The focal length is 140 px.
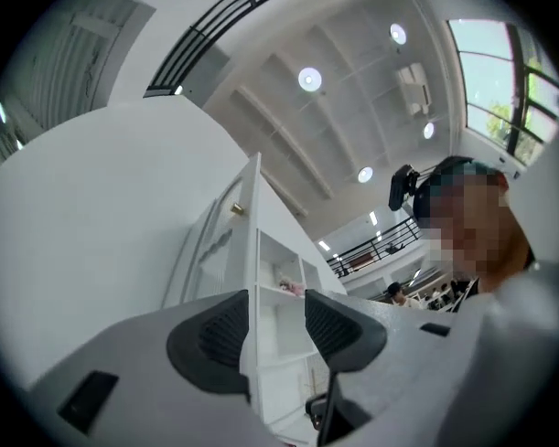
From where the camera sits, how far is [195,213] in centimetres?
72.0

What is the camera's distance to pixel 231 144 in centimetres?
168.7

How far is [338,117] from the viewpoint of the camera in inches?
131.27

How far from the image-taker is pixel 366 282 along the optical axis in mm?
3494

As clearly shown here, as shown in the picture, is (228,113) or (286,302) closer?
(286,302)

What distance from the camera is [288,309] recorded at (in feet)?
2.620

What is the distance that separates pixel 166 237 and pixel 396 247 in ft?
17.689

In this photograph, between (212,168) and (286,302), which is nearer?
(286,302)

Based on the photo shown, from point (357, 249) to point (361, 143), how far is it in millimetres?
3638

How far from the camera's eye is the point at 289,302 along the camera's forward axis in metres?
0.801

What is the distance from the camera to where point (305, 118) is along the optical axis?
343.6cm

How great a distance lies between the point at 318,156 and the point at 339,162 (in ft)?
2.620

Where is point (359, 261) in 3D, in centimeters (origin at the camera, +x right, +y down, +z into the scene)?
(269.1, 129.6, 421.3)

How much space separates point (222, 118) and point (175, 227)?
4.324m

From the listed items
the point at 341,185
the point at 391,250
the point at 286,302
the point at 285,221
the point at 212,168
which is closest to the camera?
the point at 286,302

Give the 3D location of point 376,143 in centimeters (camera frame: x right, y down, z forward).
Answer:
(331.0, -274.9, 376.2)

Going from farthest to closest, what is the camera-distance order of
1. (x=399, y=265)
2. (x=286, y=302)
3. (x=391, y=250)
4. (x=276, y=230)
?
(x=391, y=250) > (x=399, y=265) > (x=276, y=230) > (x=286, y=302)

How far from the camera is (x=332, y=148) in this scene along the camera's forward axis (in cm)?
407.4

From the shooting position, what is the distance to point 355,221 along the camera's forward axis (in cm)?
516.1

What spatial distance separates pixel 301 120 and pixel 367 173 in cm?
252.8

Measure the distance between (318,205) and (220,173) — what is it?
522.1cm

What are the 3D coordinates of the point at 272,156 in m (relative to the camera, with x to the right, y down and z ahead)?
(-0.238, -2.227, 4.321)

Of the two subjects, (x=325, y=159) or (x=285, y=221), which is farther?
(x=325, y=159)
